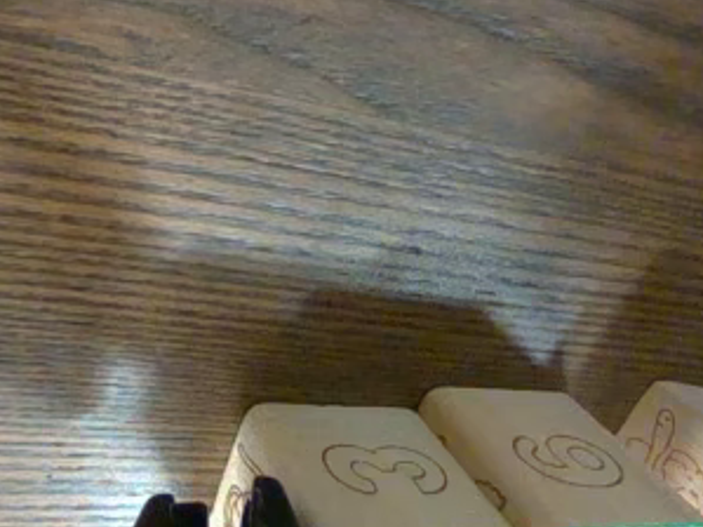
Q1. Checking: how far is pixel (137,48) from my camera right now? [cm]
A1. 8.2 cm

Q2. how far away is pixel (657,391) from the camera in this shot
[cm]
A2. 14.8 cm

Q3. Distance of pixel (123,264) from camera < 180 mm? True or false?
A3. True

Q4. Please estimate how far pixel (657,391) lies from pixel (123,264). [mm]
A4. 101 mm

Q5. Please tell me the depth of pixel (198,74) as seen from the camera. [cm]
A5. 8.7 cm

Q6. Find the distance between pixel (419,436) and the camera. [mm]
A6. 115 mm

